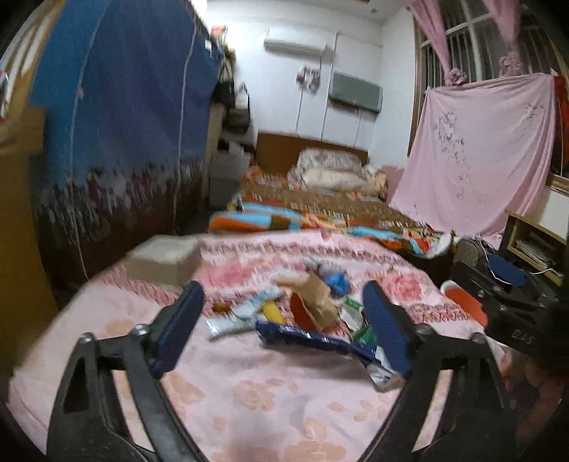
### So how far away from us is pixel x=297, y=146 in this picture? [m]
2.495

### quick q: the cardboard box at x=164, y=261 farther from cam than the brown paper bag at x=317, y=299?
yes

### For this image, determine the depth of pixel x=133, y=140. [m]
0.692

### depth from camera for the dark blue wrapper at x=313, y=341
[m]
0.170

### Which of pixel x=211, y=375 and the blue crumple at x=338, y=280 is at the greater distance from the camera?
blue crumple at x=338, y=280

